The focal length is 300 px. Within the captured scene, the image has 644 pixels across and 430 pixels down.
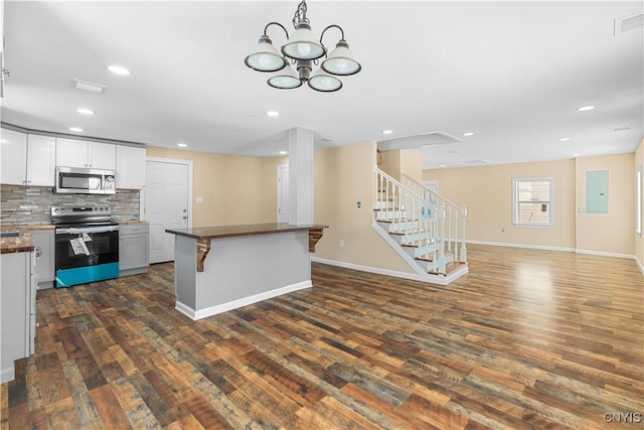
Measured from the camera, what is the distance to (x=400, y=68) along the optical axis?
250 centimetres

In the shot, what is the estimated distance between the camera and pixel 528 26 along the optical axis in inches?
75.5

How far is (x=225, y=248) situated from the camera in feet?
11.6

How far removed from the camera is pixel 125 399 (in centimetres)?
190

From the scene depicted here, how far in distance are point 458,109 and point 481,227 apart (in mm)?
6604

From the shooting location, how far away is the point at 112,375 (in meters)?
2.17

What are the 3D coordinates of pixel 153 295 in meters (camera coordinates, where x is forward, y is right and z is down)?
(4.03, -2.24, 1.07)

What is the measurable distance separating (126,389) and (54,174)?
4206mm

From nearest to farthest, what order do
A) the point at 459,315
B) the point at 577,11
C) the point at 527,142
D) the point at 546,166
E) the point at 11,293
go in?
the point at 577,11 → the point at 11,293 → the point at 459,315 → the point at 527,142 → the point at 546,166

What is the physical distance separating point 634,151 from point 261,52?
851cm

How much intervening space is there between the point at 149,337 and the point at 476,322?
10.5ft

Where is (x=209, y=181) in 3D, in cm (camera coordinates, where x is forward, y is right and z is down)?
(669, -247, -73)

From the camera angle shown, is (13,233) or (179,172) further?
(179,172)

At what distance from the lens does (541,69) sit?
2508 mm

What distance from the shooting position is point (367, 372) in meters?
2.21

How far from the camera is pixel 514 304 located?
145 inches

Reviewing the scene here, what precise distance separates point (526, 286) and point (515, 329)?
1.92 m

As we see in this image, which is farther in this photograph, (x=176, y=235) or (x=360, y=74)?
(x=176, y=235)

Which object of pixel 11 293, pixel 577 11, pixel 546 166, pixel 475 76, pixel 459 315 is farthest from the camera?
pixel 546 166

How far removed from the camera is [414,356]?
2.43 meters

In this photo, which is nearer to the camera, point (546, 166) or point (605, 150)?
point (605, 150)

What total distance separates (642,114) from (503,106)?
190cm

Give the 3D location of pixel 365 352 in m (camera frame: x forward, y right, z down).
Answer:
(2.50, 0.36, 1.13)
